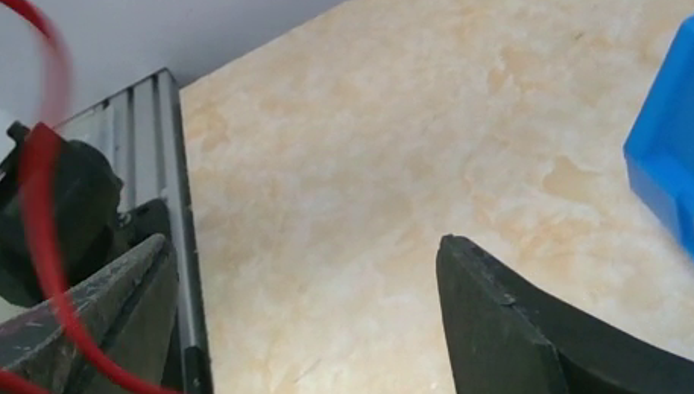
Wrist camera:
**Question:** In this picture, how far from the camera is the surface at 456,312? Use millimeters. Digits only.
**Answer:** 132

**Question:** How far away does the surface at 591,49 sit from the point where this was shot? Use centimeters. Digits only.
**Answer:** 45.5

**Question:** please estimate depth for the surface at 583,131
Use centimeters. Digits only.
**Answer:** 41.1

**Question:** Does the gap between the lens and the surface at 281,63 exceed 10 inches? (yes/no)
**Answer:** Yes.

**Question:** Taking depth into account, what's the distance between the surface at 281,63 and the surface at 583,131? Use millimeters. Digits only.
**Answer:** 297

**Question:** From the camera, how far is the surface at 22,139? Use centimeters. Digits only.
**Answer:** 35.9

